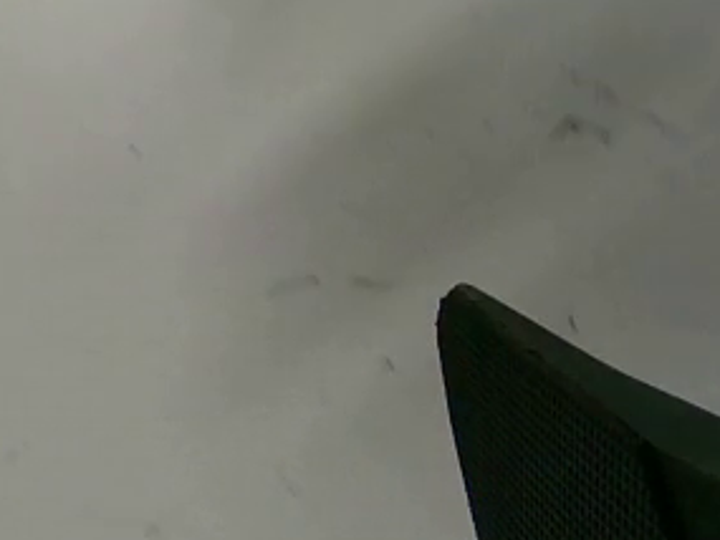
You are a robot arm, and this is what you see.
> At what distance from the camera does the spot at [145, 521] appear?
around 314 millimetres
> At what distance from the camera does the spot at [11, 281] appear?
around 278 millimetres
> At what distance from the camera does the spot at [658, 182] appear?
around 257 millimetres
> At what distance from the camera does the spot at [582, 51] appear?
around 243 millimetres
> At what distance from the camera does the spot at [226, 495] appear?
around 308 millimetres
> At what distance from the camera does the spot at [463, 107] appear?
around 250 millimetres
